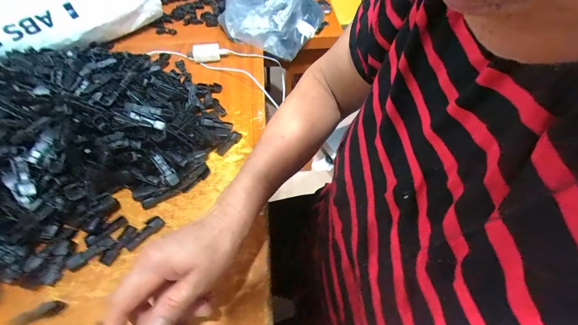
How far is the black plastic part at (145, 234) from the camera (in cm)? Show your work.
Endpoints: (125, 248), (161, 218)
True size ≈ 5.9 cm
Size in the image = √((161 − 125)² + (248 − 218)²) = 47 px
Focal length ≈ 270 px
Depth = focal length × true size ÷ size in the image = 270 × 5.9 ÷ 47 = 33.9 cm
